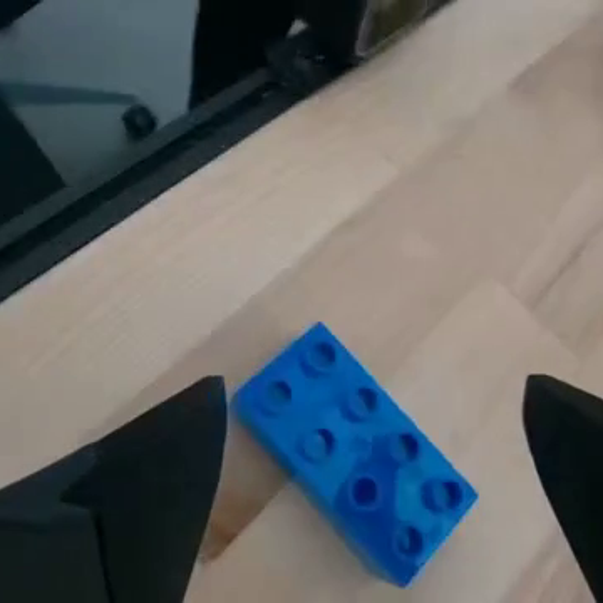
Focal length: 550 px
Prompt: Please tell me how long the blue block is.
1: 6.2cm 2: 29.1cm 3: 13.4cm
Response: 1

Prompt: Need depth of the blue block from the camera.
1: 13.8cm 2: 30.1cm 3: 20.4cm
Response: 1

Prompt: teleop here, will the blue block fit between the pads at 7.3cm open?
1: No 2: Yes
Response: 2

